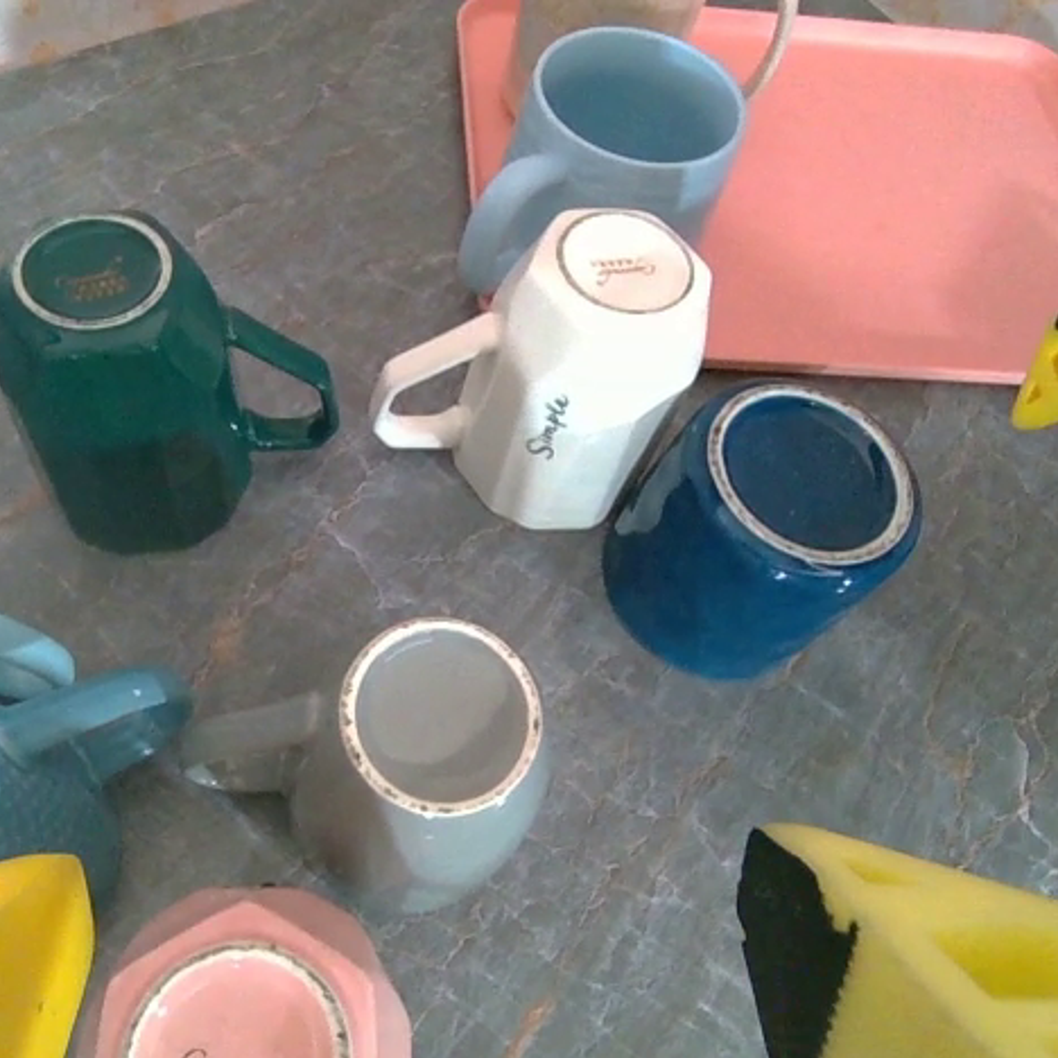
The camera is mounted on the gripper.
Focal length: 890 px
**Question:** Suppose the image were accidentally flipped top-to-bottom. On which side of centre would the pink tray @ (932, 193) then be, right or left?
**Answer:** Right

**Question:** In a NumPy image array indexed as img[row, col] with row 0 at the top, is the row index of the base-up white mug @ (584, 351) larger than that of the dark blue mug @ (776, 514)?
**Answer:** No

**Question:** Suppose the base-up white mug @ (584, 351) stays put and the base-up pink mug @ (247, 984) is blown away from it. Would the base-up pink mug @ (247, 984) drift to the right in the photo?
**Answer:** No

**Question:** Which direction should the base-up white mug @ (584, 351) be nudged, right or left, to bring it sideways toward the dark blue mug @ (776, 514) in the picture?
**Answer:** Right

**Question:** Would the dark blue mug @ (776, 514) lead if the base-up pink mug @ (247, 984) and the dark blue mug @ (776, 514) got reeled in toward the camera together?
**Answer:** No

